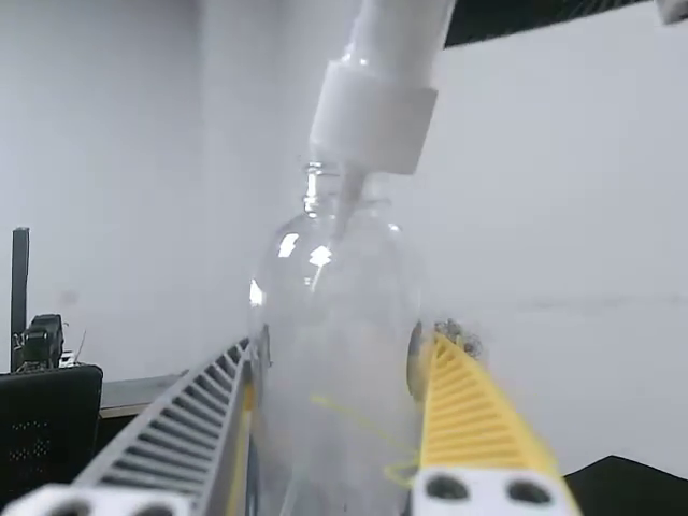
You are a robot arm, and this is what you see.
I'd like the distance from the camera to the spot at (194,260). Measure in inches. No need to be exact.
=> 86 inches
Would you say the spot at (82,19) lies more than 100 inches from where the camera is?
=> no
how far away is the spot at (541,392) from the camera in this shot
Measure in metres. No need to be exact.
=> 1.12 metres
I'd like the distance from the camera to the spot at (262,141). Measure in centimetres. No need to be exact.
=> 213 centimetres
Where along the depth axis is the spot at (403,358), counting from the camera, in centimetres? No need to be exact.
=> 13 centimetres
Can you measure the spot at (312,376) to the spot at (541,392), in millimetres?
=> 1144 millimetres
